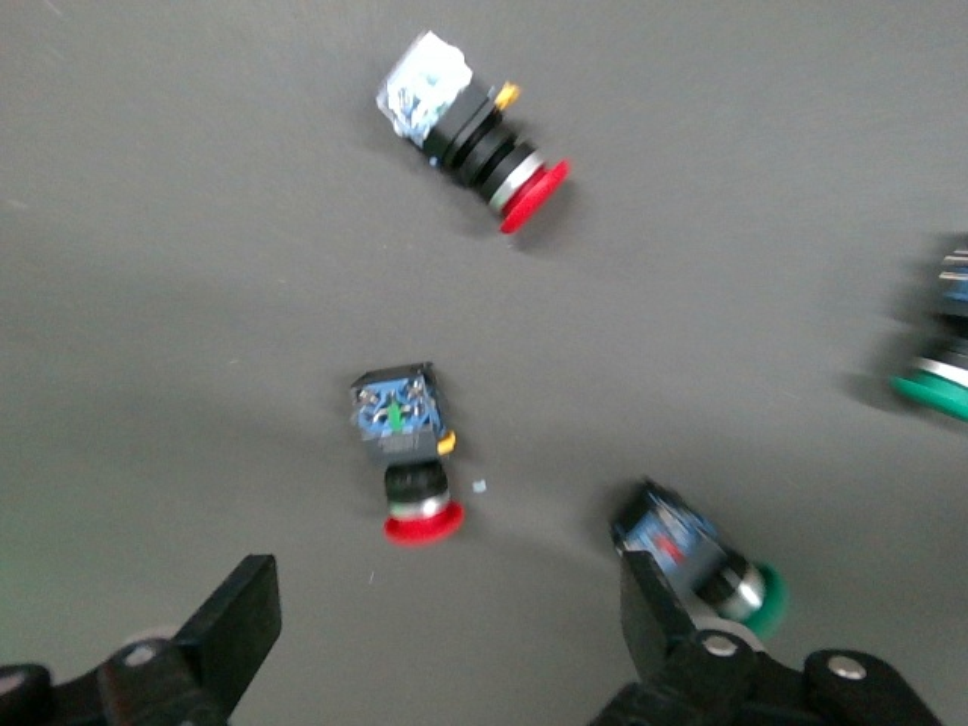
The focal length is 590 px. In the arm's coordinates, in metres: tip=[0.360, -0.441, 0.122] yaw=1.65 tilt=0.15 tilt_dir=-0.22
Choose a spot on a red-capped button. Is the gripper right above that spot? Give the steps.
Red-capped button: pixel (404, 452)
Spot straight below the gripper: (479, 435)
Offset right in the image ~ -0.032 m
Offset up in the image ~ 0.004 m
Image right, in the arm's axes = (cos(yaw), sin(yaw)) = (cos(1.65), sin(1.65)) = (-0.079, 0.997)
Image up, in the arm's axes = (-sin(yaw), cos(yaw)) = (-0.997, -0.079)
Move = offset right * image right + offset up * image up = -0.032 * (-0.079, 0.997) + 0.004 * (-0.997, -0.079) = (-0.001, -0.032) m
Target = tip + move = (0.360, -0.441) + (-0.001, -0.032) = (0.359, -0.473) m
Length of the move = sqrt((-0.001)**2 + (-0.032)**2) = 0.032 m
Lined up (within 0.02 m)? 0.032 >= 0.02, so no
